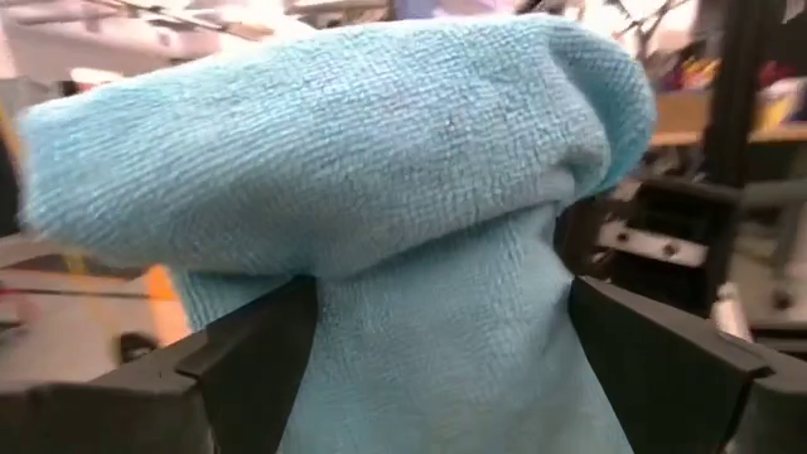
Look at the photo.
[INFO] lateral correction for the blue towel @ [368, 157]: Left: 17 mm
